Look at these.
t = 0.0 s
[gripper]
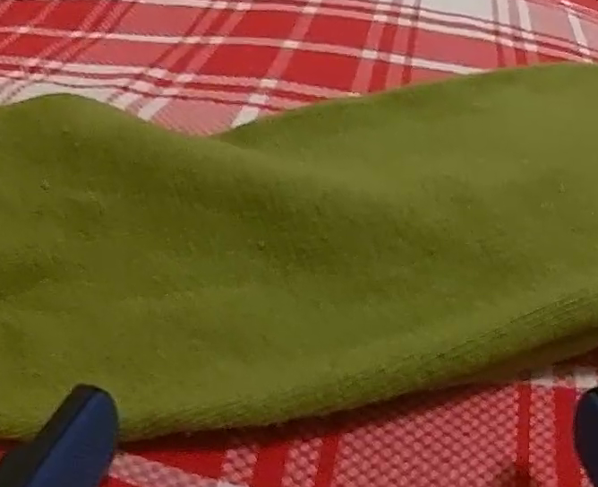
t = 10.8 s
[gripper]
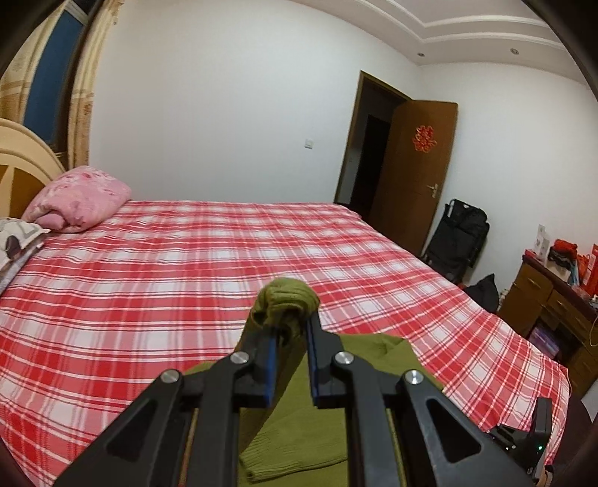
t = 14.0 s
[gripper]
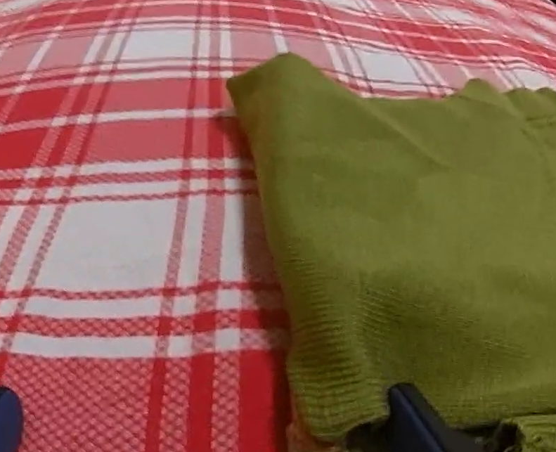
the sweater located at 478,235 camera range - 6.0 inches.
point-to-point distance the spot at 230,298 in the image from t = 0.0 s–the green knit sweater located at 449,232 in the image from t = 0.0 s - 2.6 inches.
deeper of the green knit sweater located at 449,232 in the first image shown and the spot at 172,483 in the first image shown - The green knit sweater located at 449,232 in the first image shown.
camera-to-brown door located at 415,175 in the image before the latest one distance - 90.3 inches.
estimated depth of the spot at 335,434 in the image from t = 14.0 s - 3.7 inches.
